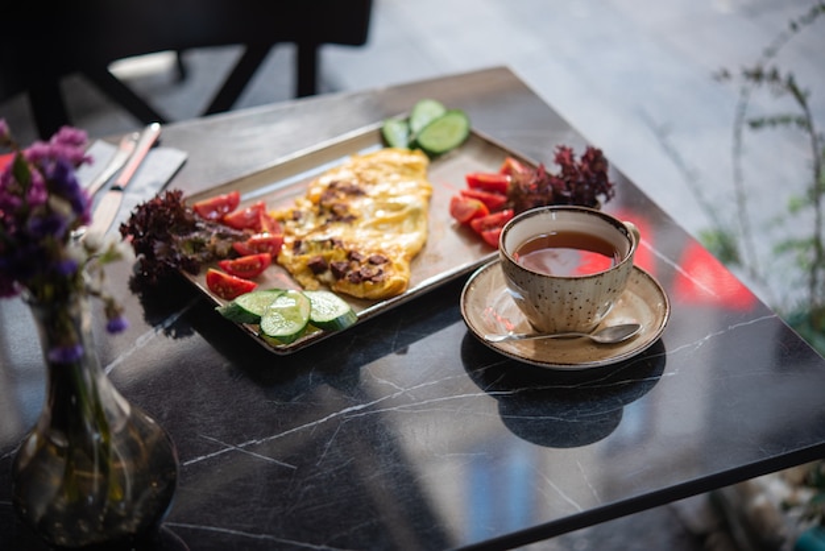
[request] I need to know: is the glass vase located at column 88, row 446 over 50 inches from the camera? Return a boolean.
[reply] false
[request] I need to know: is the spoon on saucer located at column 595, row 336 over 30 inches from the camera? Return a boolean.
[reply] true
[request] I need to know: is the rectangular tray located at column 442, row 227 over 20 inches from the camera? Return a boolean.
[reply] true
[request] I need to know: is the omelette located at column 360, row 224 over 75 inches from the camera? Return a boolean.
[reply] false
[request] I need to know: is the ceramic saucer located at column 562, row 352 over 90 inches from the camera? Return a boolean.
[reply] false
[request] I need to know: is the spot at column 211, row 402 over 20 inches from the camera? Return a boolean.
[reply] true
